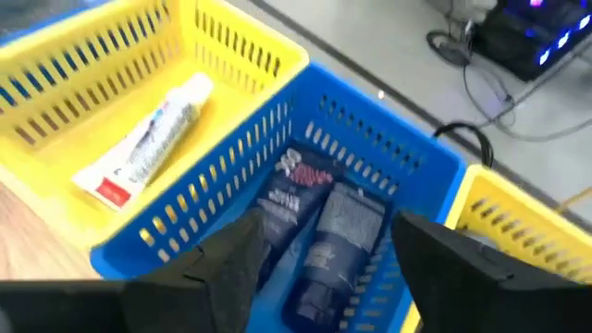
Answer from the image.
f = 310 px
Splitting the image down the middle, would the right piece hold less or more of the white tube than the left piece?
Less.
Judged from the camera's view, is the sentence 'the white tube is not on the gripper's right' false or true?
True.
